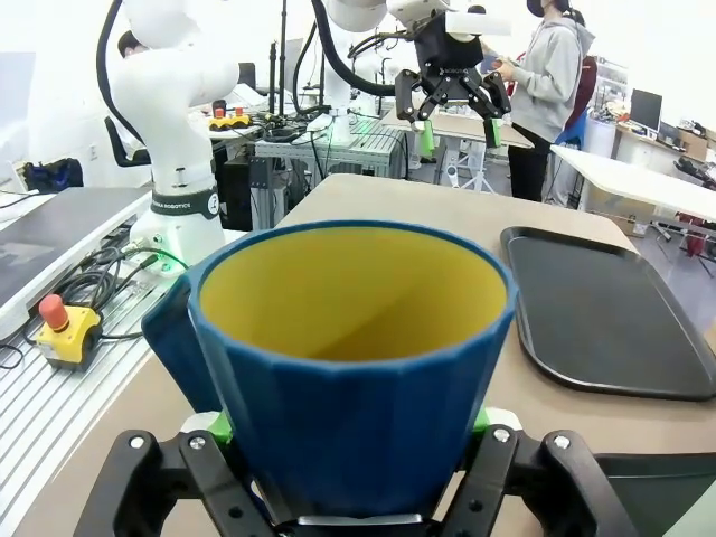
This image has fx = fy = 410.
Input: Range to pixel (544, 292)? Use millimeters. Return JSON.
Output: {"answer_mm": 453}
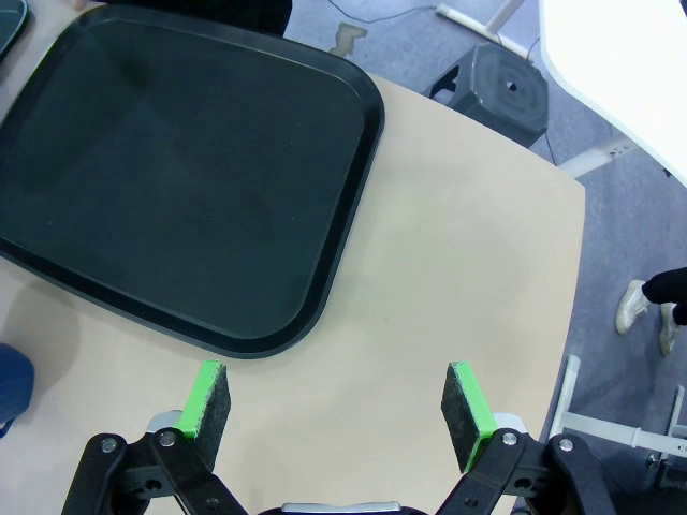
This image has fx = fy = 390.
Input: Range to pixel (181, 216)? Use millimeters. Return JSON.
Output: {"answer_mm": 281}
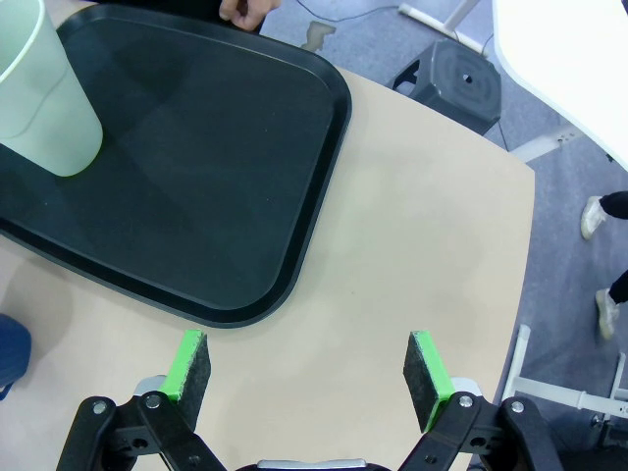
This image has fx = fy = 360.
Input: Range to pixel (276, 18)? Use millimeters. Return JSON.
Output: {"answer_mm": 1235}
